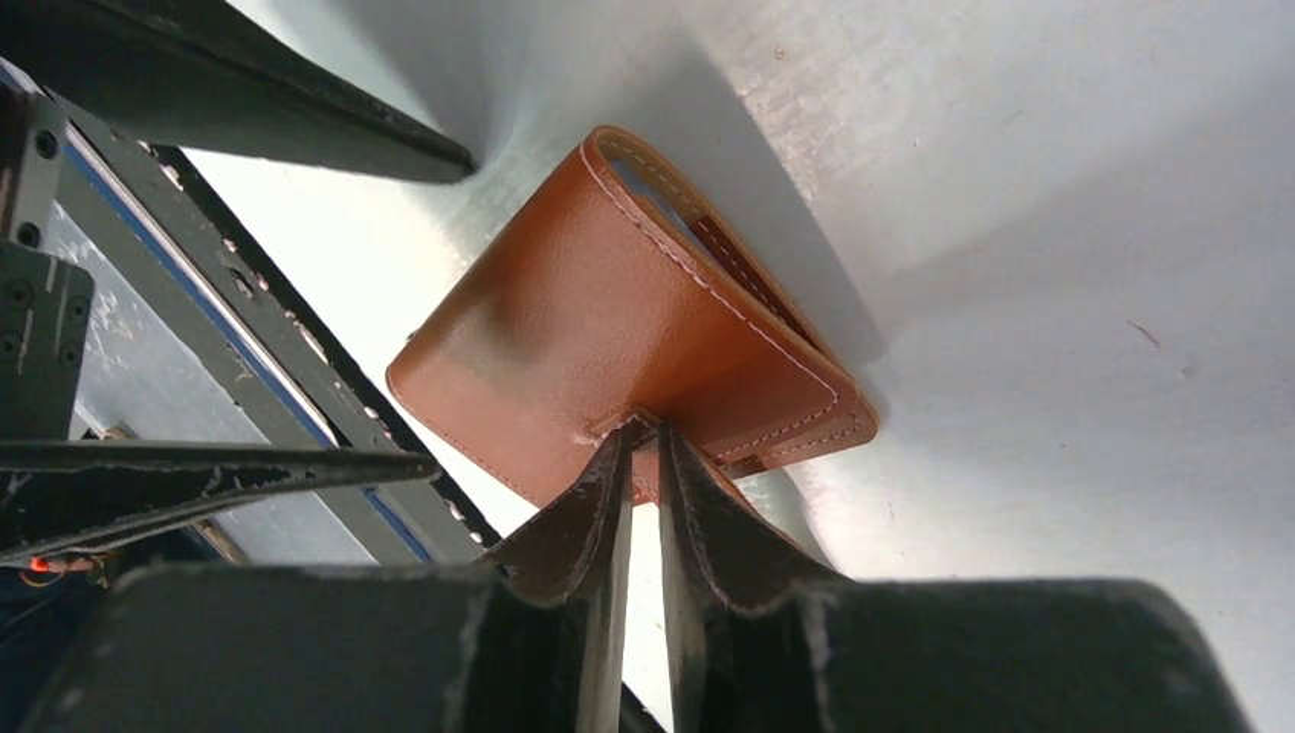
> How much jaw opening does the card holder require?
a: 0.155 m
b: 0.074 m
b
> Depth estimate for the card holder, please.
a: 0.249 m
b: 0.128 m
b
